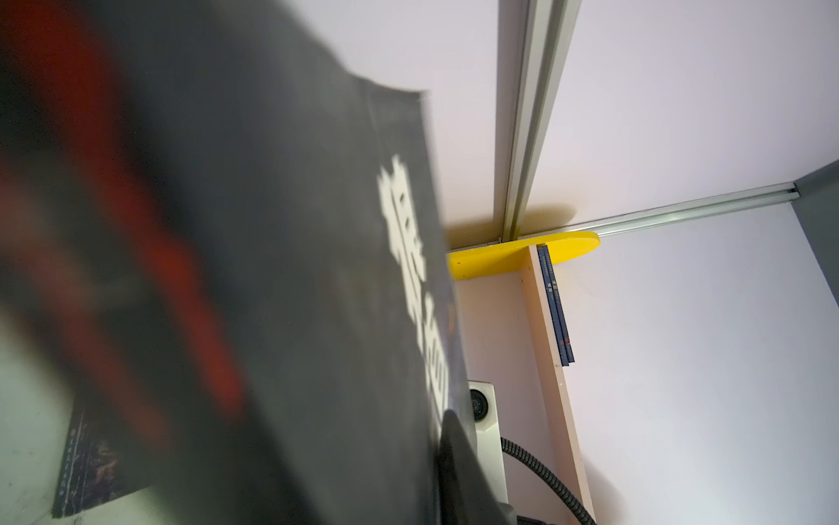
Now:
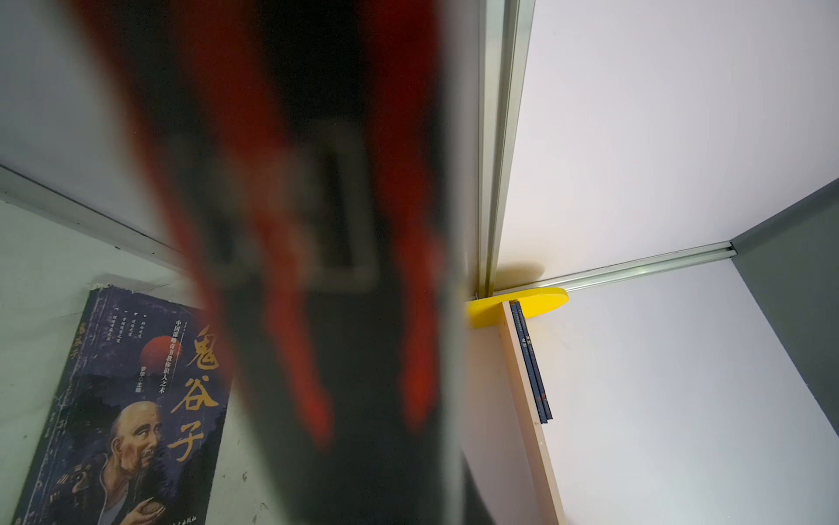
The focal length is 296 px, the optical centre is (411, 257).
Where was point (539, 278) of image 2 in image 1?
[570, 222]
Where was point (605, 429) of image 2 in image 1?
[625, 374]
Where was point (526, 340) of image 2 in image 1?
[552, 285]
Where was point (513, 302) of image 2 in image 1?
[540, 246]
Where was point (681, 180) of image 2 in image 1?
[761, 102]
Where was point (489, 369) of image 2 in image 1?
[509, 314]
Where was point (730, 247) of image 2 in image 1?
[793, 189]
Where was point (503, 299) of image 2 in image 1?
[529, 243]
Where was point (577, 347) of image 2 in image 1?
[603, 294]
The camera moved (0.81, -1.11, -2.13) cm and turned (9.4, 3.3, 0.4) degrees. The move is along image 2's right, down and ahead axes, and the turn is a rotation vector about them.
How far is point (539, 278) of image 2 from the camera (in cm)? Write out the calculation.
Match in image 1: (570, 222)
Lens distortion: small
Without the rotation = (570, 222) rotated by (-9.4, -3.3, -0.4) degrees = (548, 270)
Parallax in x = 548 − 539 = 9 px, too small to triangulate
Estimated depth ≈ 70.1 cm
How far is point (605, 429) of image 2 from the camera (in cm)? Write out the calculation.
Match in image 1: (625, 374)
Lens distortion: small, but non-square pixels can throw off triangulation
Estimated depth ≈ 61.8 cm
